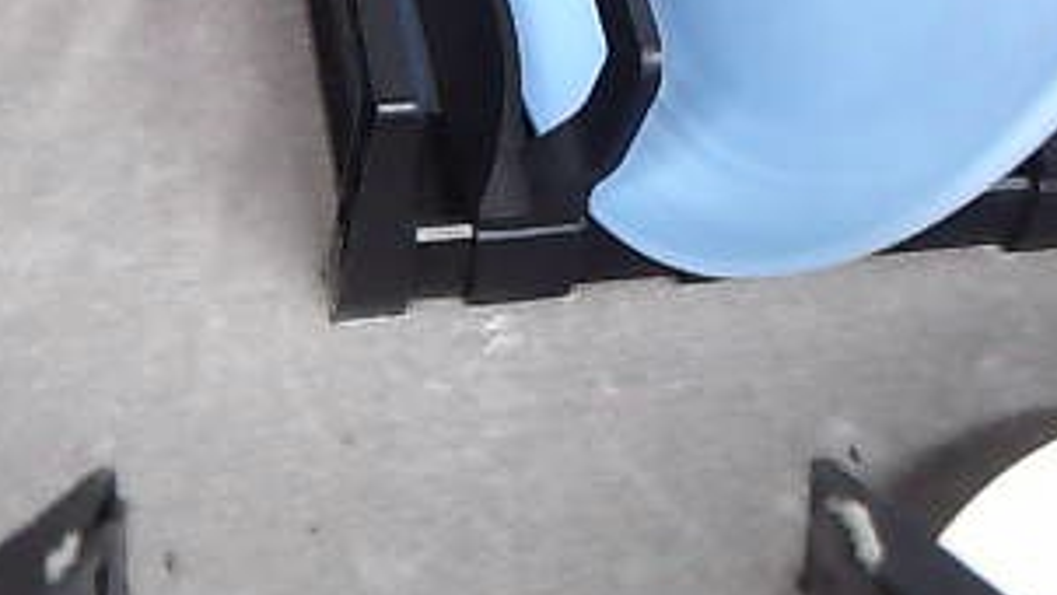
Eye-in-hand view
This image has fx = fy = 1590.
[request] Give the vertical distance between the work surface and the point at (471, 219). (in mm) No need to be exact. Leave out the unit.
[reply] 22
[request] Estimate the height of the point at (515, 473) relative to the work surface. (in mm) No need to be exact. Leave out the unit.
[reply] 0
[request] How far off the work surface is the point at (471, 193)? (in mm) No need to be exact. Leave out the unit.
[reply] 24
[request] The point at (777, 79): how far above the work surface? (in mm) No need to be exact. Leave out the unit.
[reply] 49
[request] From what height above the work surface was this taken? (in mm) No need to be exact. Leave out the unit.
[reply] 310
